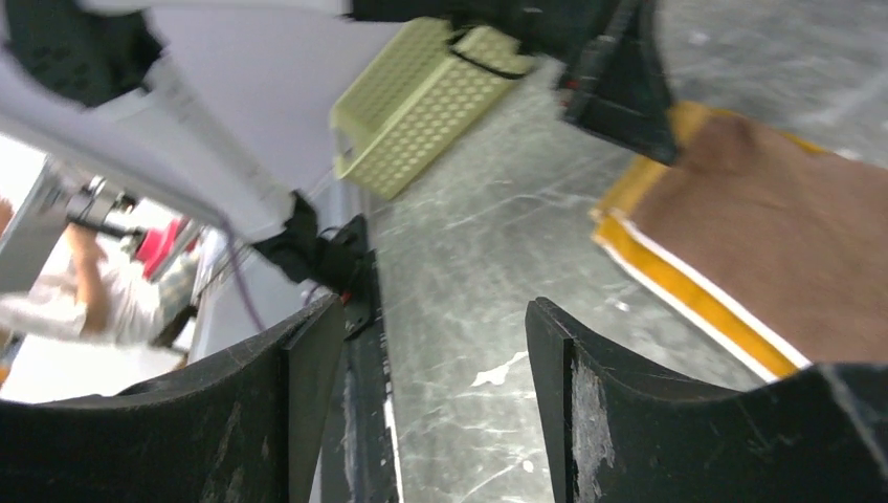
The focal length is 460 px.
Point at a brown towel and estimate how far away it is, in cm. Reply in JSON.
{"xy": [766, 212], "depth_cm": 29.2}
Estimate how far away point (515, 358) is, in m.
0.395
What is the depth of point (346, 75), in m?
0.735
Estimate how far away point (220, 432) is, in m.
0.070
